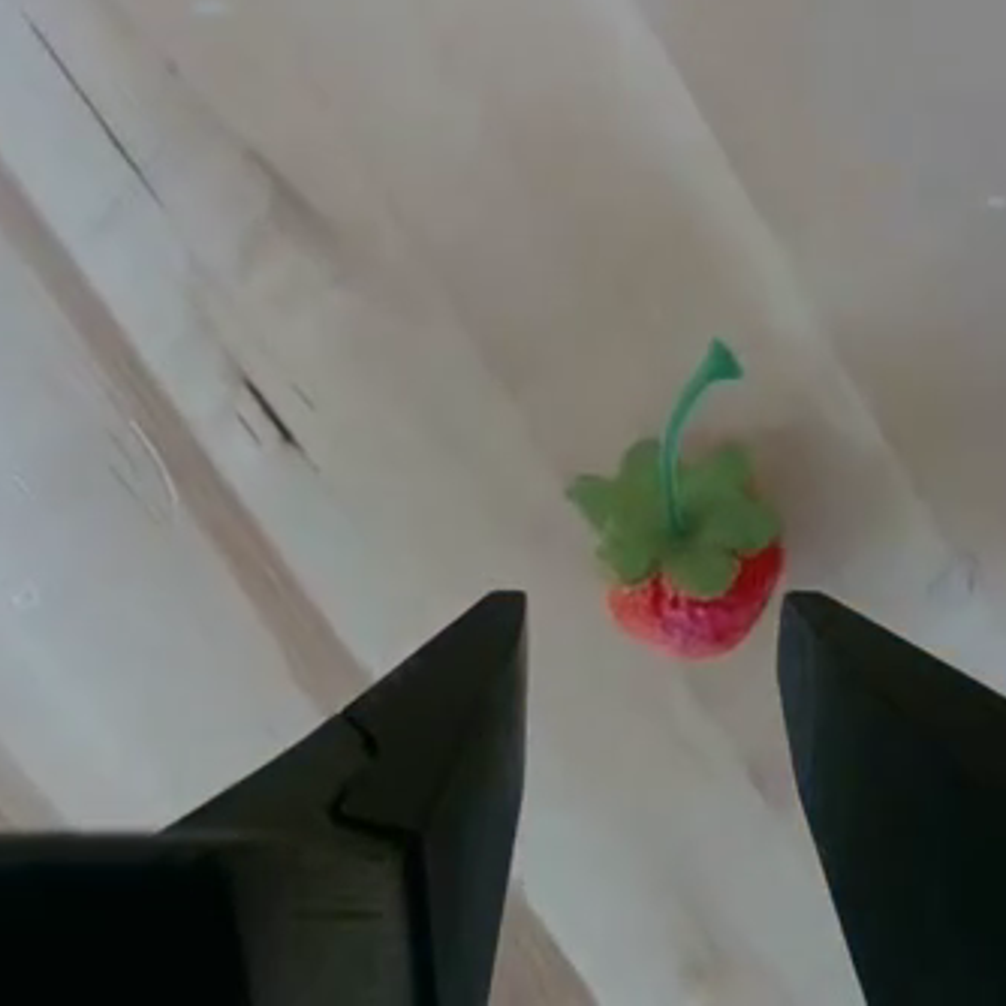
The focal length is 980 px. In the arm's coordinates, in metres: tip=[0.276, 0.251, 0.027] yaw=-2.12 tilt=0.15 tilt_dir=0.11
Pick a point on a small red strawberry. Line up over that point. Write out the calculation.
Small red strawberry: at (688, 561)
Spot straight below the gripper: (674, 571)
Gap right in the image ~ 0.002 m
Gap up in the image ~ 0.001 m
Image right, in the arm's axes = (cos(yaw), sin(yaw)) = (cos(-2.12), sin(-2.12)) = (-0.522, -0.853)
Image up, in the arm's axes = (-sin(yaw), cos(yaw)) = (0.853, -0.522)
Move = gap right * image right + gap up * image up = 0.002 * (-0.522, -0.853) + 0.001 * (0.853, -0.522) = (0.000, -0.002) m
Goal = tip + move = (0.276, 0.251) + (0.000, -0.002) = (0.276, 0.249) m
Length of the move = sqrt(0.000**2 + (-0.002)**2) = 0.002 m
Lined up before the move (within 0.02 m)? 0.002 < 0.02, so yes
